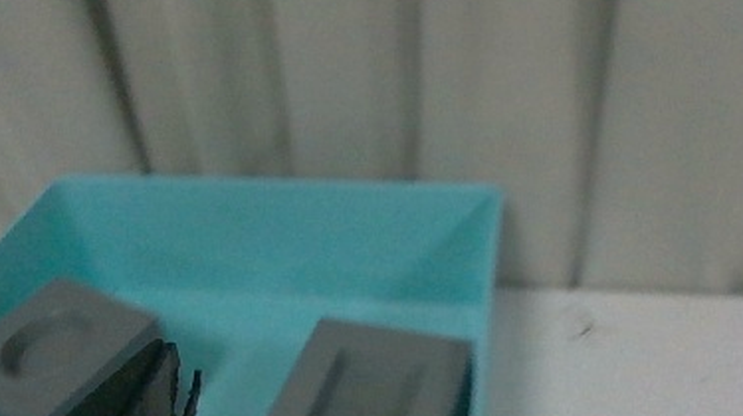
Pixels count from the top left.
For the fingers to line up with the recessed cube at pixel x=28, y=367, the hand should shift 22 cm left.
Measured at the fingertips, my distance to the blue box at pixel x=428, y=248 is 44 cm.
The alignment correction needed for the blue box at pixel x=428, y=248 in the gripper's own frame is 1 cm right and 25 cm down.
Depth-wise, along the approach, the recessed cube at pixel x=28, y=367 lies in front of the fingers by 25 cm.
